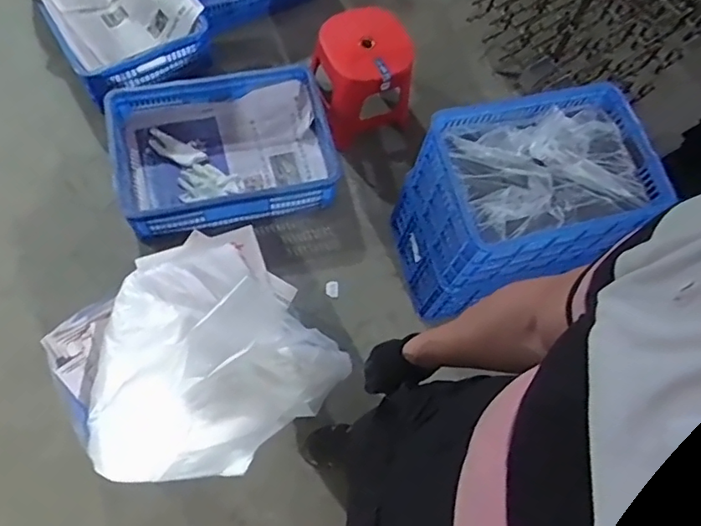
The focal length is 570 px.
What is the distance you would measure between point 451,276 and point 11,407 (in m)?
1.207

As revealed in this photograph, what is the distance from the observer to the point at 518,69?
1.882 metres

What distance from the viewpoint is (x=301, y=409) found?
4.100ft

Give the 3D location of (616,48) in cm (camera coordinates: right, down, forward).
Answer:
(73.6, -59.3, 158.6)

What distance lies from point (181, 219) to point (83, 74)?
500 mm

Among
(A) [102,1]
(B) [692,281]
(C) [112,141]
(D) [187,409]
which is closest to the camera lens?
(B) [692,281]

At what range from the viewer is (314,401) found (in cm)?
125.3

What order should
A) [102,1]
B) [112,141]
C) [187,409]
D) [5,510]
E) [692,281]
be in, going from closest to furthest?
1. [692,281]
2. [187,409]
3. [5,510]
4. [112,141]
5. [102,1]

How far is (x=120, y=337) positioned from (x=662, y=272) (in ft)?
3.420

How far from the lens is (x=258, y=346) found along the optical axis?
47.36 inches

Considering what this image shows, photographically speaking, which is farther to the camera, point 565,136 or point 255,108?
point 255,108

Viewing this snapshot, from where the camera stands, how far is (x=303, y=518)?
144.6cm

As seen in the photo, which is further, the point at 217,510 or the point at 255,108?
the point at 255,108

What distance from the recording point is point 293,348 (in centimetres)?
123.2

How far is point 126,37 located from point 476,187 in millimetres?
1252

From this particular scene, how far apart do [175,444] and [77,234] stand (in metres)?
0.859

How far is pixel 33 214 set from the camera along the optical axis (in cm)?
169.0

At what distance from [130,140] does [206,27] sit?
1.375 ft

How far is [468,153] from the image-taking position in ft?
4.125

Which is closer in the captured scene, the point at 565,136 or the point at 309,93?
the point at 565,136

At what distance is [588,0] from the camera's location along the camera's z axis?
1.572 meters

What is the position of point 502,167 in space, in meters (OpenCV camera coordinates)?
(0.333, -0.208, 1.254)

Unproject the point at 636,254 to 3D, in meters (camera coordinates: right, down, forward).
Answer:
(0.154, -0.005, 0.308)
